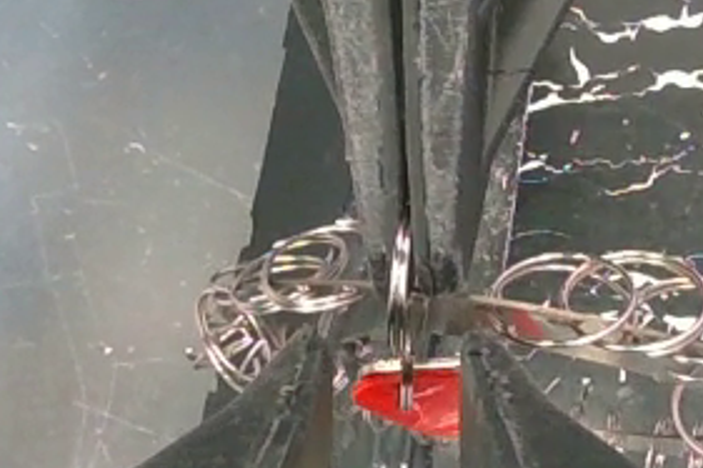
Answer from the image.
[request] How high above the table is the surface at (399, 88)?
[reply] 13.3in
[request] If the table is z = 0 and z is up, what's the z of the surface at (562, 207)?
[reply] 0.0in
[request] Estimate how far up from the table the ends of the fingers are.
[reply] 12.5in
